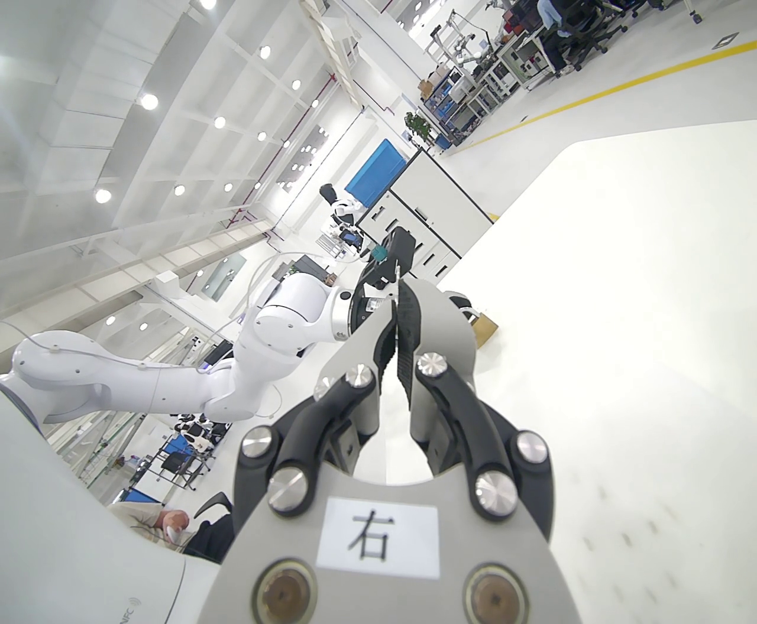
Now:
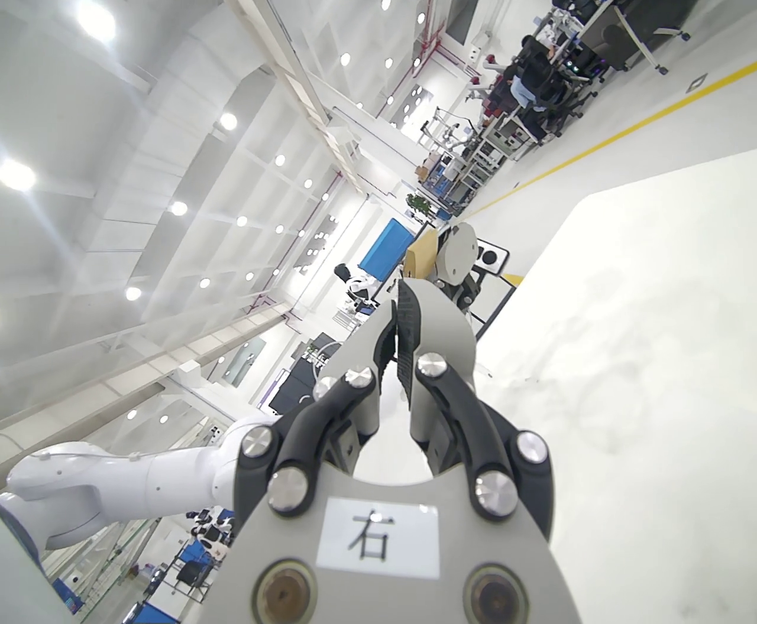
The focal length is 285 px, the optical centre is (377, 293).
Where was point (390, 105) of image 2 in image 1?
[398, 0]
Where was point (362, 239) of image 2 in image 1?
[352, 158]
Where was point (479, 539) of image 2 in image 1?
on the gripper
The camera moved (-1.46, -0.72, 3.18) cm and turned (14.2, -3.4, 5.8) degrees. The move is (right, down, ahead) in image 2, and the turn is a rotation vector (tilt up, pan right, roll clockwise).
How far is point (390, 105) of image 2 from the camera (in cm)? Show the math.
In image 1: (398, 0)
Lens distortion: too large to triangulate
Estimated depth ≈ 674.1 cm
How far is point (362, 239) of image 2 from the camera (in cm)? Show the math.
In image 1: (352, 158)
Lens distortion: small
With the camera's turn undone = (352, 158) rotated by (-14.2, 3.4, -5.8) degrees = (361, 239)
Disparity in x = 361 − 362 = -1 px, too small to triangulate
Estimated depth ≈ 695.7 cm
